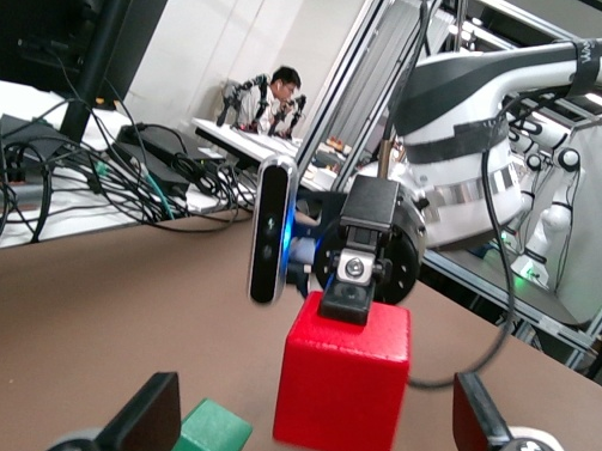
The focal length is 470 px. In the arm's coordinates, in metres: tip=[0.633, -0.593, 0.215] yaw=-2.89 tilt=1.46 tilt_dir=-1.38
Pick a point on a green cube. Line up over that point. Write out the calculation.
Green cube: pixel (212, 440)
Spot straight below the gripper: below the picture
Error right in the picture ≈ -0.014 m
Error up in the picture ≈ 0.164 m
Picture right, in the arm's axes = (cos(yaw), sin(yaw)) = (cos(-2.89), sin(-2.89)) = (-0.969, -0.249)
Picture up, in the arm's axes = (-sin(yaw), cos(yaw)) = (0.249, -0.969)
Move = error right × picture right + error up × picture up = -0.014 × (-0.969, -0.249) + 0.164 × (0.249, -0.969) = (0.054, -0.155) m
Goal = tip + move = (0.633, -0.593) + (0.054, -0.155) = (0.687, -0.748) m
Length of the move = √(0.054² + (-0.155)²) = 0.164 m
Lined up before the move (within 0.02 m)? 0.164 ≥ 0.02, so no
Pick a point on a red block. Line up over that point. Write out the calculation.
Red block: pixel (345, 371)
Spot straight below the gripper: below the picture
Error right in the picture ≈ 0.026 m
Error up in the picture ≈ 0.071 m
Picture right, in the arm's axes = (cos(yaw), sin(yaw)) = (cos(-2.89), sin(-2.89)) = (-0.969, -0.249)
Picture up, in the arm's axes = (-sin(yaw), cos(yaw)) = (0.249, -0.969)
Move = error right × picture right + error up × picture up = 0.026 × (-0.969, -0.249) + 0.071 × (0.249, -0.969) = (-0.008, -0.075) m
Goal = tip + move = (0.633, -0.593) + (-0.008, -0.075) = (0.625, -0.668) m
Length of the move = √((-0.008)² + (-0.075)²) = 0.075 m
Lined up before the move (within 0.02 m)? 0.075 ≥ 0.02, so no
